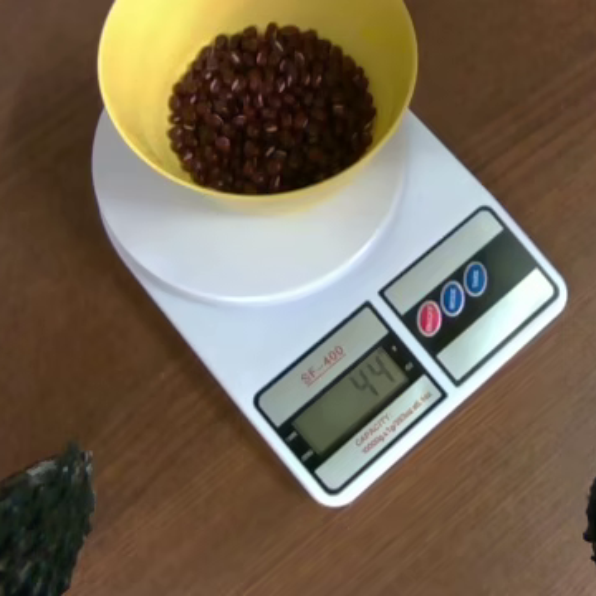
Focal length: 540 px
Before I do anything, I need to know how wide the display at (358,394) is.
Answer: 1.9 centimetres
